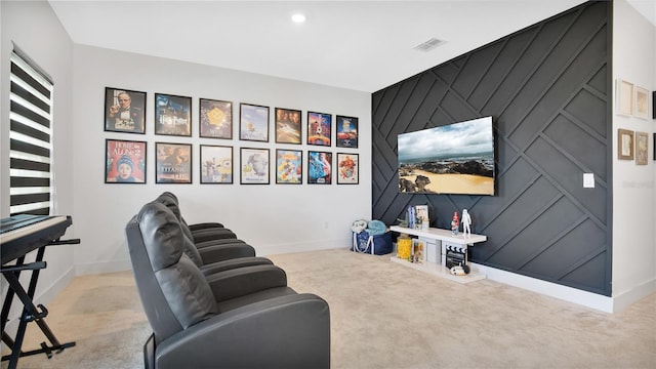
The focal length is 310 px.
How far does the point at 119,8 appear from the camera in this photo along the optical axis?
2984 millimetres

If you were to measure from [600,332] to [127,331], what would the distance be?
11.5 feet

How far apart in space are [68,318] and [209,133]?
2.62 metres

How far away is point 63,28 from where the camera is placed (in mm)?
3318

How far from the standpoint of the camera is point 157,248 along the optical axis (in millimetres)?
1212

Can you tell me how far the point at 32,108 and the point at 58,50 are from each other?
1023 mm

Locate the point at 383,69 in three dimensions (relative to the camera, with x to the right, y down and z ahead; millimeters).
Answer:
(804, -1660, 4512)

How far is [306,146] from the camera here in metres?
5.12

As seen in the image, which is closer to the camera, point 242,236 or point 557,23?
point 557,23

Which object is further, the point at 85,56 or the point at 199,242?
the point at 85,56

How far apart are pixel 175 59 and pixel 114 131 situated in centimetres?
123

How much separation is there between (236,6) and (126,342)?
2.92 meters

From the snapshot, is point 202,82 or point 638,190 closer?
point 638,190

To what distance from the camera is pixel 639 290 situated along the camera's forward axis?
9.69 feet

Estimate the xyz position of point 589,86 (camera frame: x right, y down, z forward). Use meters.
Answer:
(2.39, -0.89, 2.86)

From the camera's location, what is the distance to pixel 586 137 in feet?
9.45

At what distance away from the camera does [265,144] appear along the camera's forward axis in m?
4.79

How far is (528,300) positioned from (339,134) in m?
3.58

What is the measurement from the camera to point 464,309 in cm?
276

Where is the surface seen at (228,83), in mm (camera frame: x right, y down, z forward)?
(-1446, -1461, 4535)

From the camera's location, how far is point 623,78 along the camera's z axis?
2820mm

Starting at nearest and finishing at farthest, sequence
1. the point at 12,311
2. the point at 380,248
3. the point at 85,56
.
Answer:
the point at 12,311 < the point at 85,56 < the point at 380,248

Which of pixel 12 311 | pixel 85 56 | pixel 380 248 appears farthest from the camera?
pixel 380 248
